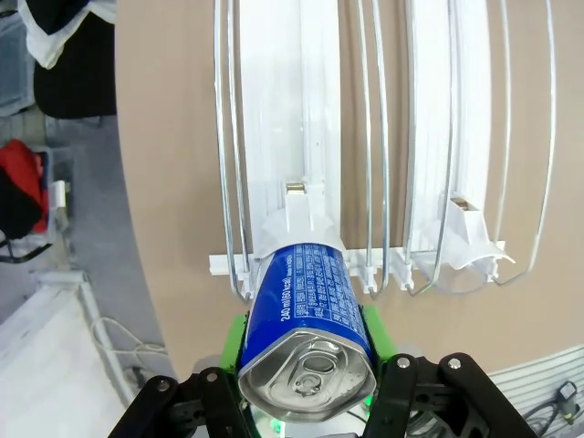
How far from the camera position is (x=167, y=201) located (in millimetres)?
238

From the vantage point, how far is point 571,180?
23.0cm

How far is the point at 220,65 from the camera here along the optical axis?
204mm

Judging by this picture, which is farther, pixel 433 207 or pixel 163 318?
pixel 163 318

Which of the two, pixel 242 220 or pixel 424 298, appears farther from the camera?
pixel 424 298

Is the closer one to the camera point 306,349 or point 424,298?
point 306,349

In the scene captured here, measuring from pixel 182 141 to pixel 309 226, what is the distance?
0.12 m

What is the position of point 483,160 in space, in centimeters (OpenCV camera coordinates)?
(14.4, -4.9, 22.0)

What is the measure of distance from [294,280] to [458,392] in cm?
7.4

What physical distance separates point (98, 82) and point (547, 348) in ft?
3.21

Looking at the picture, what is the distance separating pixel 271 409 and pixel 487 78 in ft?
0.82

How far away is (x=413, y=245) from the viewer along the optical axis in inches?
9.51

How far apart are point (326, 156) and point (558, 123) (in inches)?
8.48

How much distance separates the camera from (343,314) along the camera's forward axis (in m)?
0.11

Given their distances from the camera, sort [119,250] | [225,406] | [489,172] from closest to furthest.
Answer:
[225,406]
[489,172]
[119,250]

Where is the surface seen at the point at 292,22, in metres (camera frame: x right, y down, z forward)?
(0.000, -0.133, 0.191)

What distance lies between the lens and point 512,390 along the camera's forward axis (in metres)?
0.50

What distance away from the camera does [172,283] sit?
0.26m

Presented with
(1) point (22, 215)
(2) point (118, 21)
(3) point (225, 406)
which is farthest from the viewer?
(1) point (22, 215)

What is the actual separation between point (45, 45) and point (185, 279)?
29.37 inches

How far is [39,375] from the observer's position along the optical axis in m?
0.93

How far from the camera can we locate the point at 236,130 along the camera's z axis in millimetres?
219

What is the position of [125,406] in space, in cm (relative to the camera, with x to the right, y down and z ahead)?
(-93.0, 101.4, 148.8)
